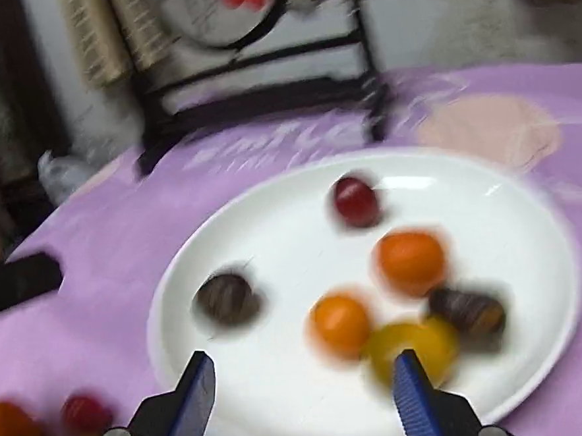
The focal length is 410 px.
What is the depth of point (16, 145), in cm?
127.4
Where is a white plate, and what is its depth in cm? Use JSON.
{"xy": [288, 408], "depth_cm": 19.3}
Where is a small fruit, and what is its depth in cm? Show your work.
Pixel: (412, 262)
Edge pixels: (377, 263), (447, 263)
Size in pixels = 447 - 377 = 70 px
Real size ≈ 3.8 cm
Distance from the camera = focal length · real size / size in pixels = 410 · 3.8 / 70 = 22.3 cm
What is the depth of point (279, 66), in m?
1.049
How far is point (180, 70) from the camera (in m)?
1.152
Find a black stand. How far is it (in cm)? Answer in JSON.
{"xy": [303, 95], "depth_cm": 47.7}
